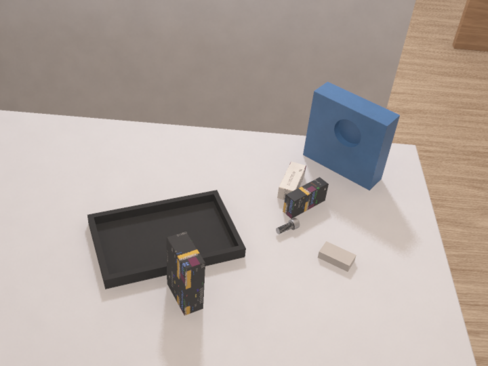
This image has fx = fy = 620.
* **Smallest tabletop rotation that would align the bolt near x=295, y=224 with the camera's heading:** 52°
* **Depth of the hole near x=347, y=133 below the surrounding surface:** 1.2 cm
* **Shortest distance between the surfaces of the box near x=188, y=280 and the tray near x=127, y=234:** 1.1 cm
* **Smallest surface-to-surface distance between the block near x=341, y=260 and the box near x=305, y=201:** 6.9 cm
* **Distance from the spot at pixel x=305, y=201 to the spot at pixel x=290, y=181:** 4.7 cm
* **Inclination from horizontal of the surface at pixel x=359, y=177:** 90°
